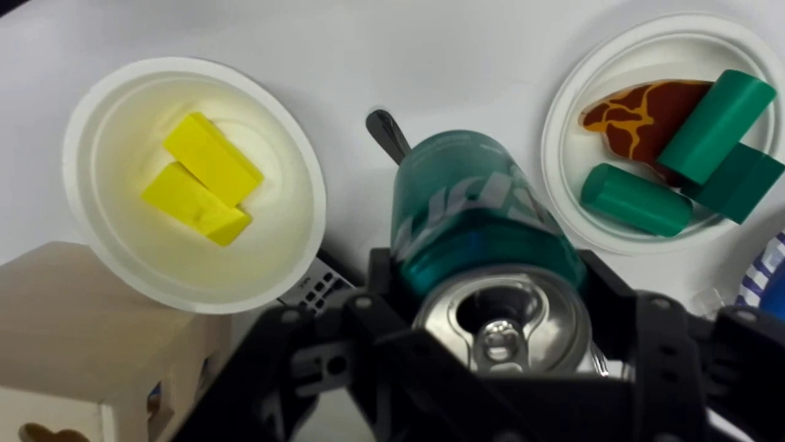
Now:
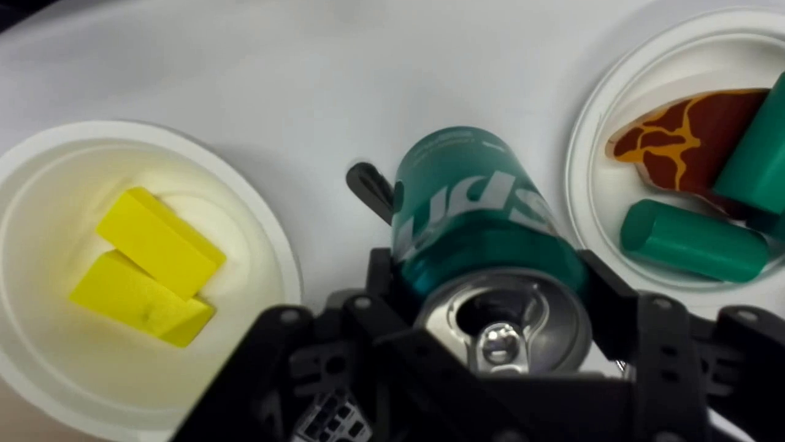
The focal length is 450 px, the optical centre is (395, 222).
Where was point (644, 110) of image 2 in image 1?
[613, 89]
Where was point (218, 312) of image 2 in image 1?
[253, 221]
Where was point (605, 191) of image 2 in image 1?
[573, 154]
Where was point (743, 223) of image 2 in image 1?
[678, 190]
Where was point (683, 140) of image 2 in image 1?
[640, 117]
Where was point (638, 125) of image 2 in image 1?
[606, 102]
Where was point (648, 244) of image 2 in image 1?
[599, 199]
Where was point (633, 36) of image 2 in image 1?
[611, 27]
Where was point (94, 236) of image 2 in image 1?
[160, 149]
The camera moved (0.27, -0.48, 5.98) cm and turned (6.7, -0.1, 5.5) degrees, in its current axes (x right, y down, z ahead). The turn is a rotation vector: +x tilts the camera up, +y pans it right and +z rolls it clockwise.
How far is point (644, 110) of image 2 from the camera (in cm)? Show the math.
Match in image 1: (613, 89)
Lens distortion: small
With the camera's turn undone = (613, 89) rotated by (-6.7, 0.1, -5.5) degrees = (597, 125)
Shift in x = 597 - 644 = -47 px
Pixels from centre = 597 - 395 = 202 px
Depth = (focal length × move right - pixels from centre × move ahead) / shift = (450 × 0.27 - 202 × 5.98) / (-47) = (121.5 - 1207.96) / (-47) = -1086.46 / (-47) = 23.1 cm
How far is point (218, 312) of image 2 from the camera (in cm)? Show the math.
Match in image 1: (253, 221)
Lens distortion: small
With the camera's turn undone = (253, 221) rotated by (-6.7, 0.1, -5.5) degrees = (256, 287)
Shift in x = 256 - 218 = 38 px
Pixels from centre = 256 - 395 = -139 px
Depth = (focal length × move right - pixels from centre × move ahead) / shift = (450 × 0.27 - (-139) × 5.98) / 38 = (121.5 - (-831.22)) / 38 = 952.72 / 38 = 25.1 cm
